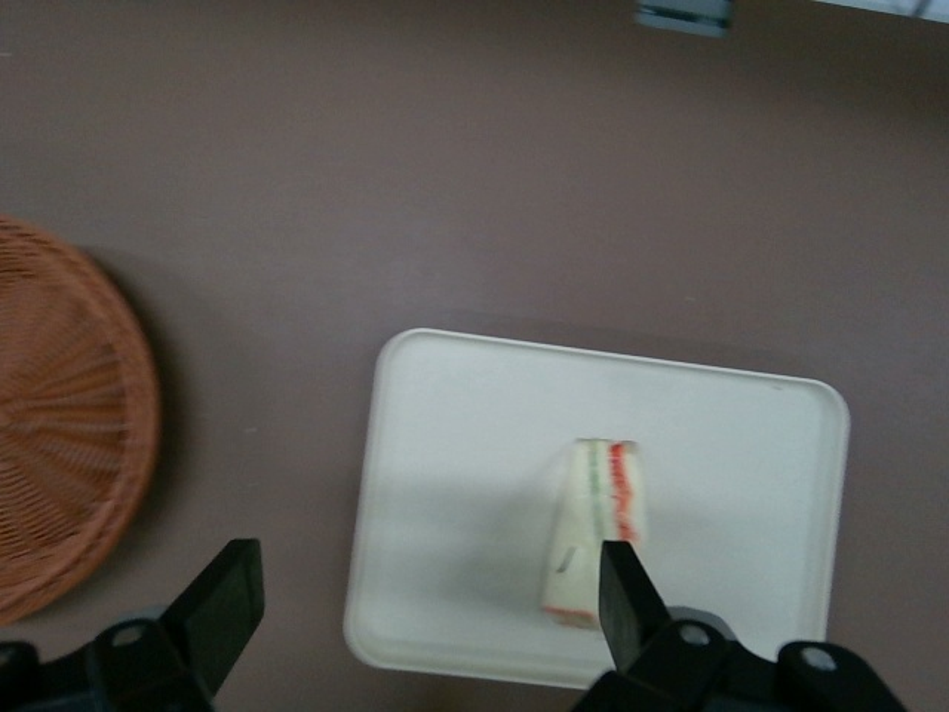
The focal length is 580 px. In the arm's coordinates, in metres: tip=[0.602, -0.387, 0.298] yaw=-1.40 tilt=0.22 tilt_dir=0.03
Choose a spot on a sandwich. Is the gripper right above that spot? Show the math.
Sandwich: at (593, 519)
Where the gripper would land: (449, 448)
Error right in the image: about 0.114 m
Error up in the image: about -0.058 m
Image right, in the arm's axes = (cos(yaw), sin(yaw)) = (cos(-1.40), sin(-1.40)) = (0.170, -0.985)
Image up, in the arm's axes = (-sin(yaw), cos(yaw)) = (0.985, 0.170)
Move = error right * image right + error up * image up = 0.114 * (0.170, -0.985) + (-0.058) * (0.985, 0.170) = (-0.038, -0.122) m
New position = tip + move = (0.602, -0.387) + (-0.038, -0.122) = (0.564, -0.509) m
Length of the move = sqrt((-0.038)^2 + (-0.122)^2) = 0.128 m
Lined up (within 0.02 m)? 0.128 >= 0.02, so no
